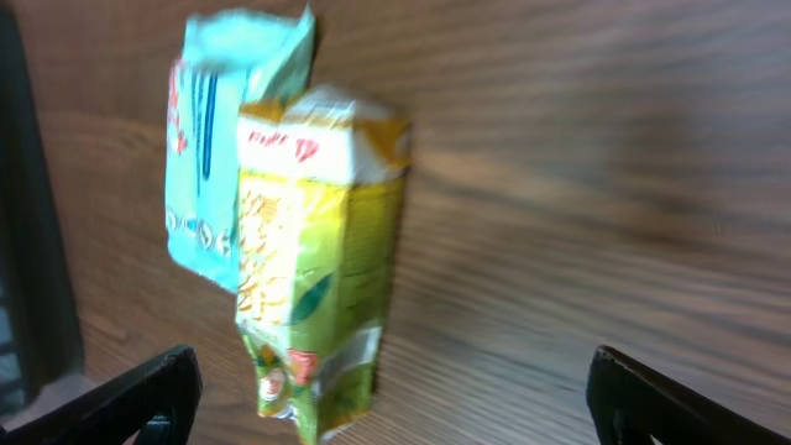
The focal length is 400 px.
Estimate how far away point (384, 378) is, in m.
0.186
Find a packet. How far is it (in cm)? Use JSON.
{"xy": [323, 144], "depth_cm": 12.9}
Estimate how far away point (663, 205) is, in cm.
12.0
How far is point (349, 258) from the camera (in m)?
0.145
